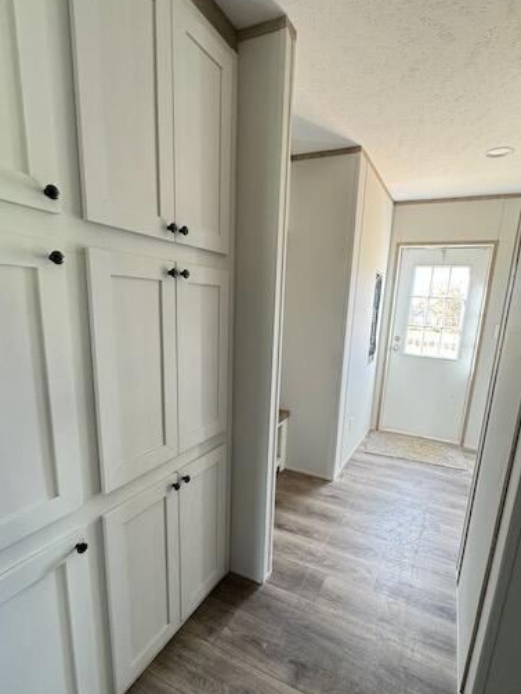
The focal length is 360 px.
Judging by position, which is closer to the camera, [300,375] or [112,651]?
[112,651]

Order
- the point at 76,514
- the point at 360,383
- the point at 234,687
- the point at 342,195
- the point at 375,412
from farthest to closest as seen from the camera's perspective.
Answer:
the point at 375,412, the point at 360,383, the point at 342,195, the point at 234,687, the point at 76,514

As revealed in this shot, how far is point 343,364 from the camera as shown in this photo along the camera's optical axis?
2.72 metres

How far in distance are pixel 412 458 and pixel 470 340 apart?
4.26 ft

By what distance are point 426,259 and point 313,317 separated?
1.65 metres

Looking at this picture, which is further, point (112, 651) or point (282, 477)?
point (282, 477)

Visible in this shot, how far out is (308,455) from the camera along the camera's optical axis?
9.55 feet

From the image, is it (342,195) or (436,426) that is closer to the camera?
(342,195)

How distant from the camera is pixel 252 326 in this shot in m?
1.59

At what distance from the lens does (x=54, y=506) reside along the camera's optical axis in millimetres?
920

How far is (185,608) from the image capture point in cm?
149

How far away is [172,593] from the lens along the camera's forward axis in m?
1.39

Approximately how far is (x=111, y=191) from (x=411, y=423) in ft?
12.1

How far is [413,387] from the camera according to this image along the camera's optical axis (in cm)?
377

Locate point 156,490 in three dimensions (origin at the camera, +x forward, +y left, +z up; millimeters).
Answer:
(1255, 367, -517)

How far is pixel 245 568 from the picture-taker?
1784mm

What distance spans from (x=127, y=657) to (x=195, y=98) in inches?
76.7

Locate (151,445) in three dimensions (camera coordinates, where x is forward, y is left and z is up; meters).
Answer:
(1.22, 0.37, -0.34)

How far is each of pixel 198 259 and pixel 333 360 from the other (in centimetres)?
163

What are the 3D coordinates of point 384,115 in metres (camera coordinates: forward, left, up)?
(2.03, -0.68, 1.23)

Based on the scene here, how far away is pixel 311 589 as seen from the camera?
1.72 m

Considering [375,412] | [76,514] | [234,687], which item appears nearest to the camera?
[76,514]

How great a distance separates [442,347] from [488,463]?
2.38 meters
